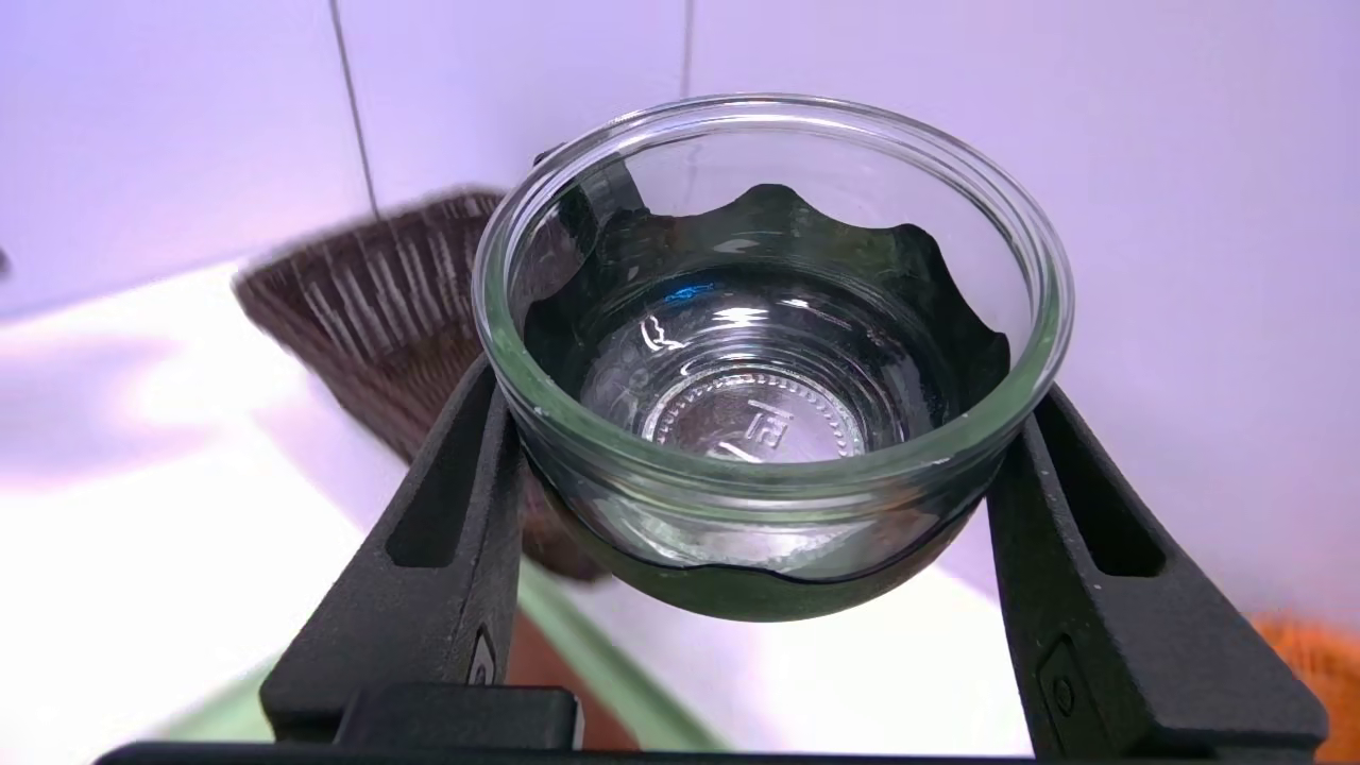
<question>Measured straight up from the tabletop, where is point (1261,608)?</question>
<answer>3.2 inches</answer>
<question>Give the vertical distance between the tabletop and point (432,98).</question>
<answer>6.5 inches</answer>
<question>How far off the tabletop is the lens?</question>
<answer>12.1 inches</answer>
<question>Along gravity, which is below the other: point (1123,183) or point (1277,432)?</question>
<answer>point (1277,432)</answer>
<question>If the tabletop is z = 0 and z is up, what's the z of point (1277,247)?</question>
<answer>8.7 inches</answer>
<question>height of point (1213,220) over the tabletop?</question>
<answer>8.8 inches</answer>
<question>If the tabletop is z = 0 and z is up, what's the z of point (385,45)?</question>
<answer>7.6 inches</answer>
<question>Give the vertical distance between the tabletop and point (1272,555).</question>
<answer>4.2 inches</answer>
